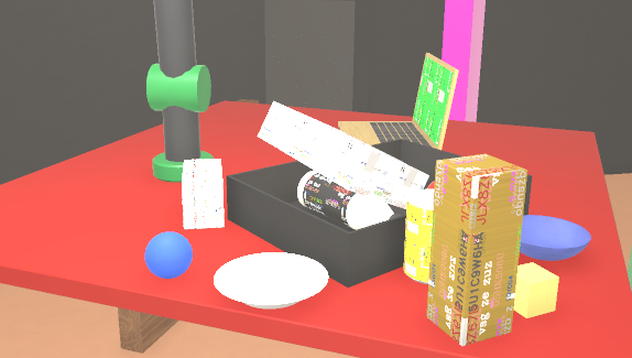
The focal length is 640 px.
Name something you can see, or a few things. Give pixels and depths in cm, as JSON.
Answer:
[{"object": "bottle", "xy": [341, 202], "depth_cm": 99.4}, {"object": "box", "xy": [203, 194], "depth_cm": 100.3}, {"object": "bowl", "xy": [552, 237], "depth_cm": 97.1}]

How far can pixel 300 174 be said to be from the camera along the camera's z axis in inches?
44.30

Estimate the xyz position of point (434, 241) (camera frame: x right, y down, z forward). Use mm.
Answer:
(135, 71, 730)

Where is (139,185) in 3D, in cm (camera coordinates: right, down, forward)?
(-33.2, 1.2, 121.8)

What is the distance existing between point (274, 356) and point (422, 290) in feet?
4.355

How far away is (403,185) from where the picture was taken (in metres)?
0.916

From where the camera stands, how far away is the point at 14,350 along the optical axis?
6.850 feet

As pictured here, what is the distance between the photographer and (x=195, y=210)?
3.312ft

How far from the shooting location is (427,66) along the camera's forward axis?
1.613 metres

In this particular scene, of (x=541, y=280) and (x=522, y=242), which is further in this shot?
(x=522, y=242)

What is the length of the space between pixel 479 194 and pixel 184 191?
0.504 metres

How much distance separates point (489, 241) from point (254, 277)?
0.323 metres

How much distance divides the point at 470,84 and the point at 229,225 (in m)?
1.407

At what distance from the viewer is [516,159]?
1410 mm

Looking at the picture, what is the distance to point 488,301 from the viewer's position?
2.311 ft

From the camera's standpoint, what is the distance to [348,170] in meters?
0.849

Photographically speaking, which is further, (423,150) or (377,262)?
(423,150)

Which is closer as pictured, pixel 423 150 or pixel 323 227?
pixel 323 227
